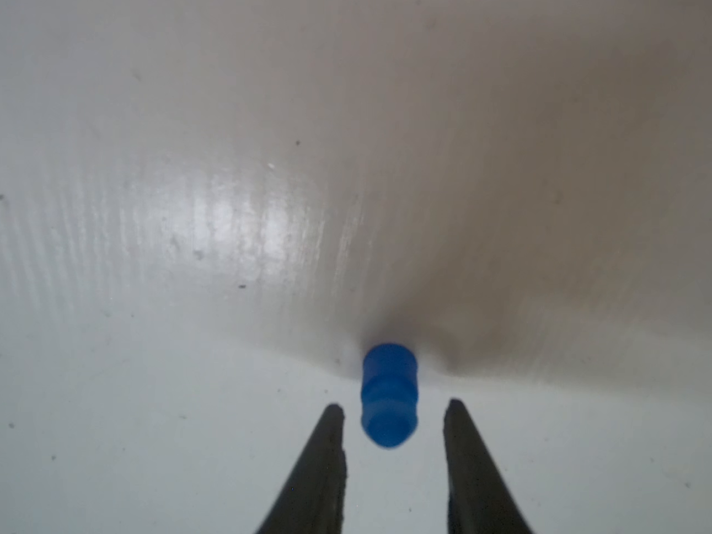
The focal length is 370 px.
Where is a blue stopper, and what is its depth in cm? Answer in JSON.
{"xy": [390, 365], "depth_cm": 10.0}
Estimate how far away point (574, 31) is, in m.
0.077
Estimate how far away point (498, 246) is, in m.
0.095
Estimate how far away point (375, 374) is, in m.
0.099
